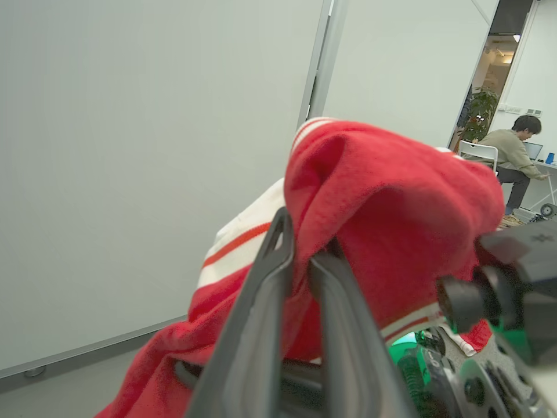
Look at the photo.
| measured distance the surface at [36, 336] to the surface at [539, 96] (centimetres) | 459.5 |
| closer: the surface at [97, 78] or the surface at [448, 73] | surface at [97, 78] |
| the surface at [237, 148] depth estimate (centimetres) | 67.0 |
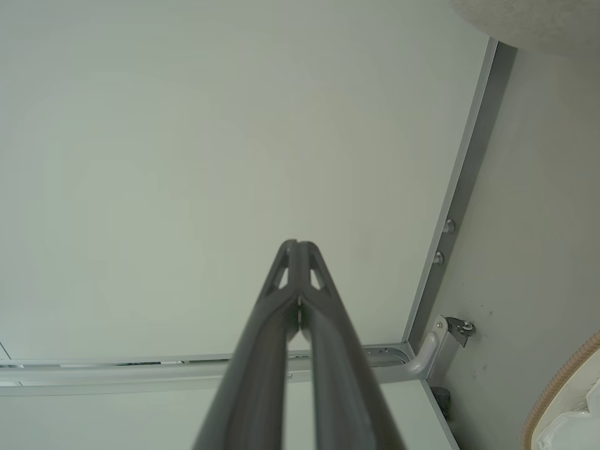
| measured distance the surface at [109, 25] to the surface at [344, 132] (centimetres) | 45.9 |
| closer: the surface at [424, 118] or the surface at [109, 25] | surface at [109, 25] |
| the surface at [317, 19] depth estimate (centimetres) | 52.8 |
